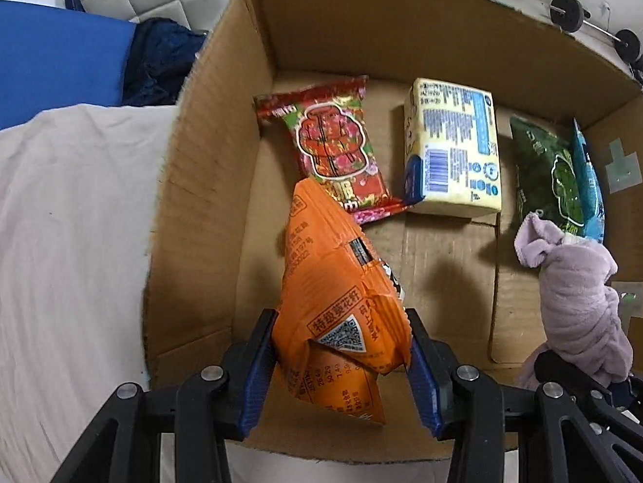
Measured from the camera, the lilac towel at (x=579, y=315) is 108 millimetres away.
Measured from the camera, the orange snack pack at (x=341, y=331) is 90 millimetres away.
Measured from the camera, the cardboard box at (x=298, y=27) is 181 millimetres away.
